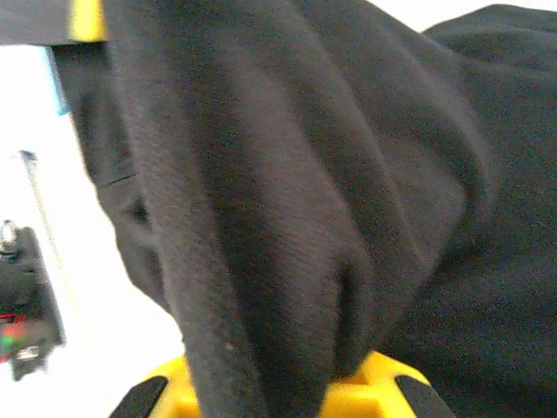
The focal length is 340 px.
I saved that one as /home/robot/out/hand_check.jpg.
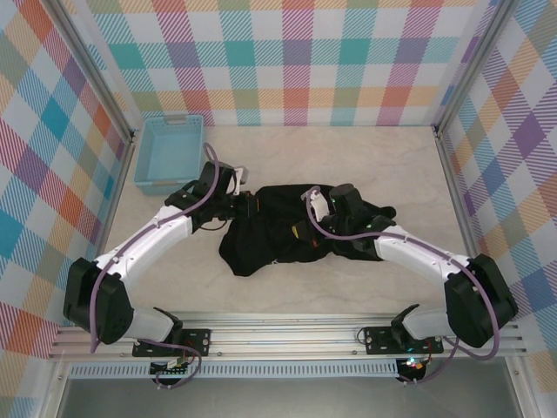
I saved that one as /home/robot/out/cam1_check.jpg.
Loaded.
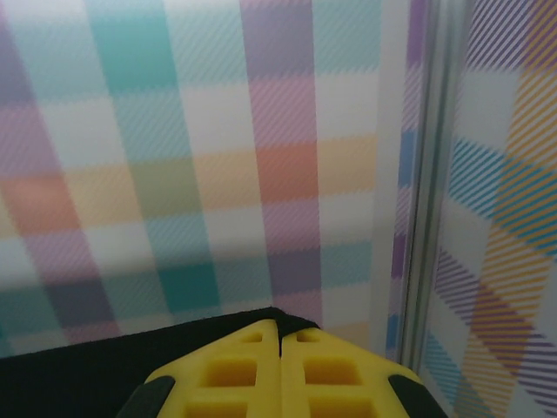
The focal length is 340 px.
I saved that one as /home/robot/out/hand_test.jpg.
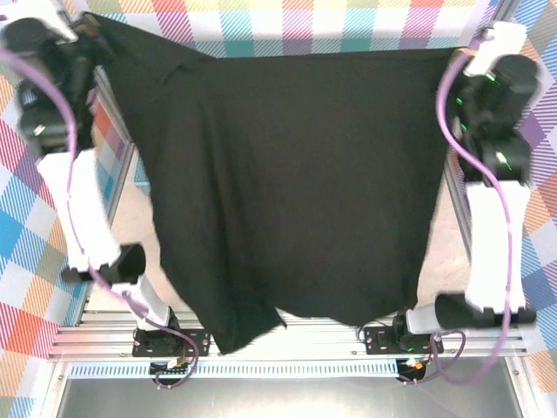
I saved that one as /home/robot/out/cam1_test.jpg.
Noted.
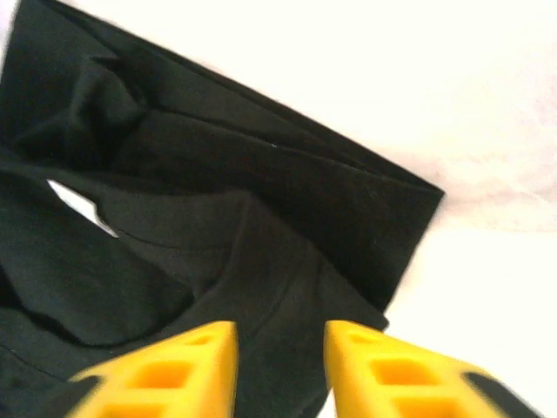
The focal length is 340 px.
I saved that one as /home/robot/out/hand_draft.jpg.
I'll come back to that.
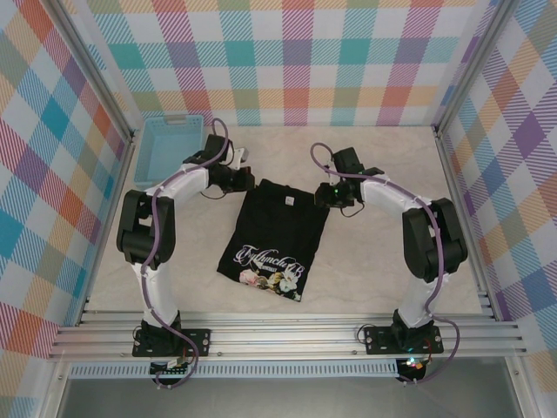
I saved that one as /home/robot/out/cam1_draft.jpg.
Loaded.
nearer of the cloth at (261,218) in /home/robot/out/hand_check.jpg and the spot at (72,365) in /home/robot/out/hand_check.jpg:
The cloth at (261,218) in /home/robot/out/hand_check.jpg.
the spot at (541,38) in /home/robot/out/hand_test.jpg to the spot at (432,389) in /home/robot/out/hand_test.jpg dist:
582 mm.
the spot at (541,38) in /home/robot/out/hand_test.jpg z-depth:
324 mm.
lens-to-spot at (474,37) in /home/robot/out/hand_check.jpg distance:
199 mm.
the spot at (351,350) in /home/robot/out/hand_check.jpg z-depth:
69 mm.
